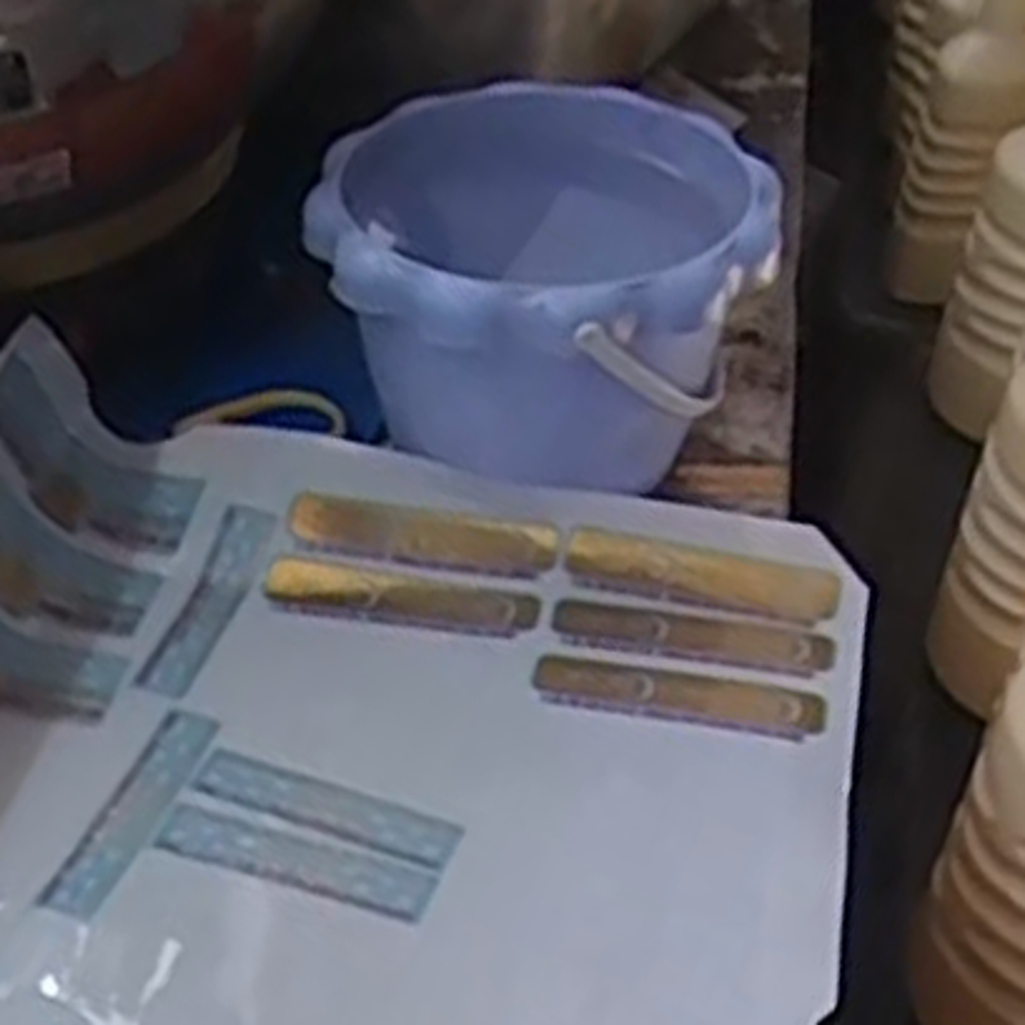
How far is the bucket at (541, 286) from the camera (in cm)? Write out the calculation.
Edges: (301, 240), (783, 240)
Real span ≈ 17.6 cm
Apparent span = 783 - 301 = 482 px
Focal length ≈ 1770 px
Depth = focal length × real span / apparent span = 1770 × 17.6 / 482 = 64.6 cm
